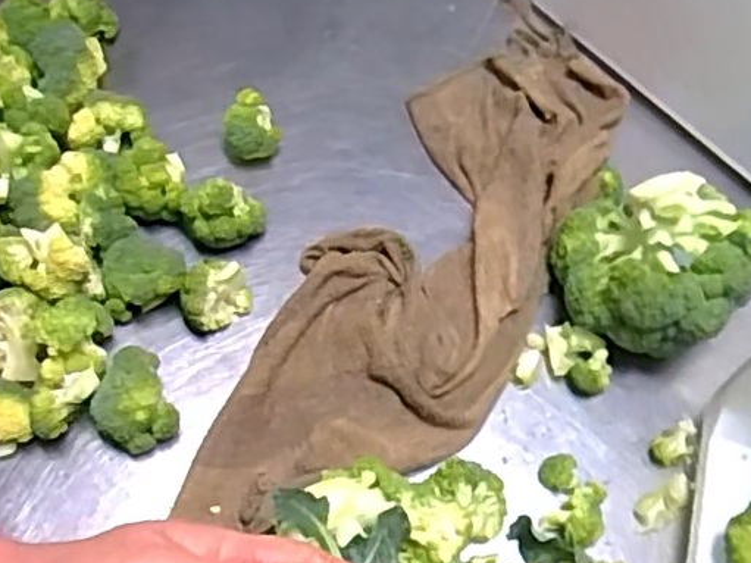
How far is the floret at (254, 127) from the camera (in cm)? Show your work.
Edges: (250, 87), (250, 165)
Real span ≈ 5.8 cm
Span in the image = 165 - 87 = 78 px
Focal length ≈ 860 px
Depth = focal length × real span / span in the image = 860 × 5.8 / 78 = 63.9 cm
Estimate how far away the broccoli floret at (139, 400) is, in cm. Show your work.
Edges: (112, 353), (149, 453)
Real span ≈ 6.7 cm
Span in the image = √((149 - 112)² + (453 - 353)²) = 107 px
Depth = focal length × real span / span in the image = 860 × 6.7 / 107 = 53.9 cm
